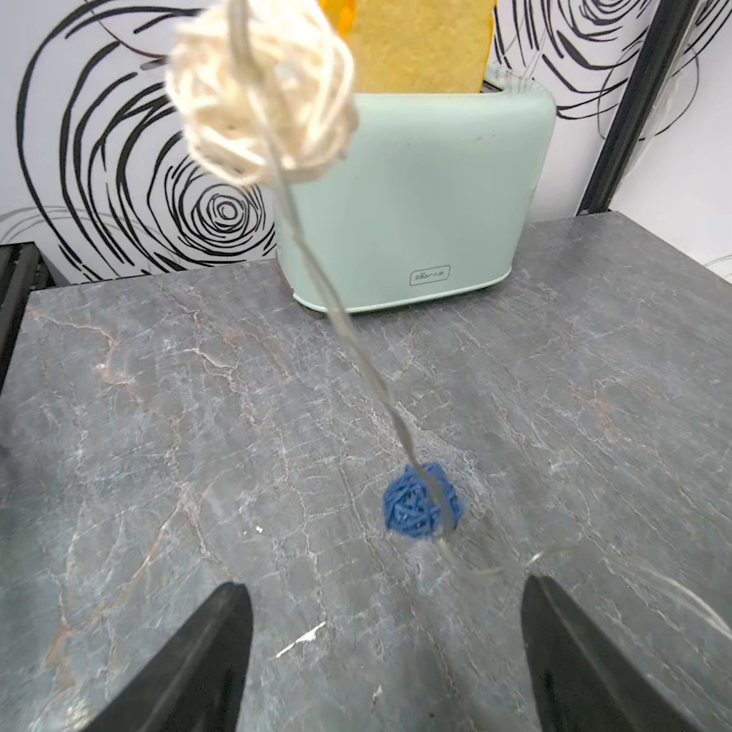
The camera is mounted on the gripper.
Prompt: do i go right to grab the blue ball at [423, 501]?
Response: yes

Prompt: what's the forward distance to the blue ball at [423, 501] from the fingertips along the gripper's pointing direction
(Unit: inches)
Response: 5.1 inches

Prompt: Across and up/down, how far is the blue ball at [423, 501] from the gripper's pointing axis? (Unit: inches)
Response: right: 0.8 inches, then down: 3.8 inches

